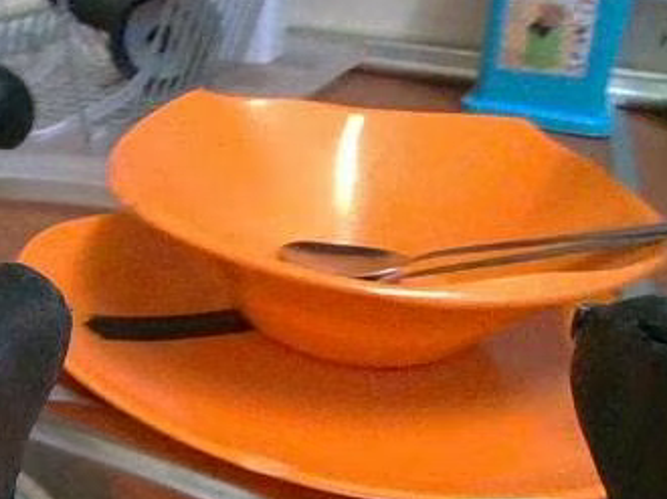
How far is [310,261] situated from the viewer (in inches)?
12.99

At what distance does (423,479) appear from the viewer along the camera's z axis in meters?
0.22

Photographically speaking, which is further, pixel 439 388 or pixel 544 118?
pixel 544 118

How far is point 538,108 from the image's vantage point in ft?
2.15

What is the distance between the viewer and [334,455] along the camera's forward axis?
0.753 ft

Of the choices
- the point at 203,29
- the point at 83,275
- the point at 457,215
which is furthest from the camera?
the point at 203,29

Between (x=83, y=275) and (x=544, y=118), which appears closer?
(x=83, y=275)

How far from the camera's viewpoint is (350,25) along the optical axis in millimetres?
804

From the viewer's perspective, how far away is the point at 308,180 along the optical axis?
36.6 centimetres

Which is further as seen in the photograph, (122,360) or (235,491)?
(122,360)

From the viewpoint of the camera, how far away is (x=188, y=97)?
34.6 centimetres

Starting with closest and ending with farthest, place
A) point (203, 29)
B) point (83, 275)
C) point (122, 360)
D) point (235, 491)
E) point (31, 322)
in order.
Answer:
1. point (31, 322)
2. point (235, 491)
3. point (122, 360)
4. point (83, 275)
5. point (203, 29)

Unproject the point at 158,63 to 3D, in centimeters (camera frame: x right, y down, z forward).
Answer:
(-11.9, -12.6, 54.4)

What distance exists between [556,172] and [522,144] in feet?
0.08

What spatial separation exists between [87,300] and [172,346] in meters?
0.04

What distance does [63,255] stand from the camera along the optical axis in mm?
305

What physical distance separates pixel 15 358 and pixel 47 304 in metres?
0.01

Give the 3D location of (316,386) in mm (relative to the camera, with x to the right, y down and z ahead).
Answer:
(-6, 45, 267)

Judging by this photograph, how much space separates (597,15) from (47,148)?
0.42 m

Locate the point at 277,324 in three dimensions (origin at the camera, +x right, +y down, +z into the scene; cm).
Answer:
(-1.8, 2.4, 26.4)

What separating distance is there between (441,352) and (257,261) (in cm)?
8.4

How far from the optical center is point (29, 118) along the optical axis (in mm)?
401

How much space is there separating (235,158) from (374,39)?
19.00 inches
